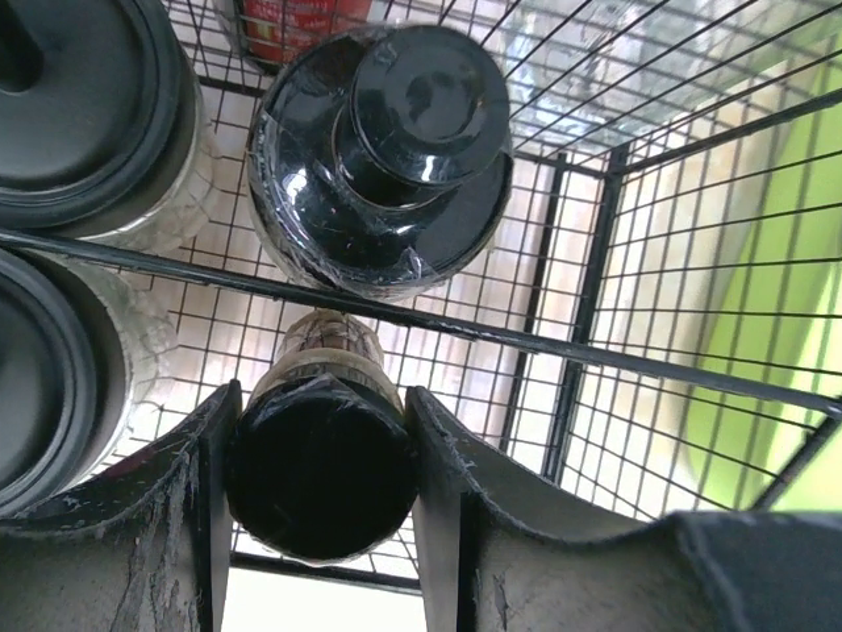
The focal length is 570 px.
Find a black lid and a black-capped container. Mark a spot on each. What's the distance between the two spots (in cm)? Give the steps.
Black lid: at (319, 454), depth ≈ 10.8 cm
Black-capped container: at (376, 138), depth ≈ 8.5 cm
Gap in the image plane ≈ 5.3 cm
Depth gap = 10.8 - 8.5 = 2.3 cm
Total distance = √(gap in the image plane² + depth gap²) = √(5.3² + 2.3²) = 5.8 cm
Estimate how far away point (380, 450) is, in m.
0.109
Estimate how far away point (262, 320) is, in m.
0.259
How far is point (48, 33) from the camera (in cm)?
10.7
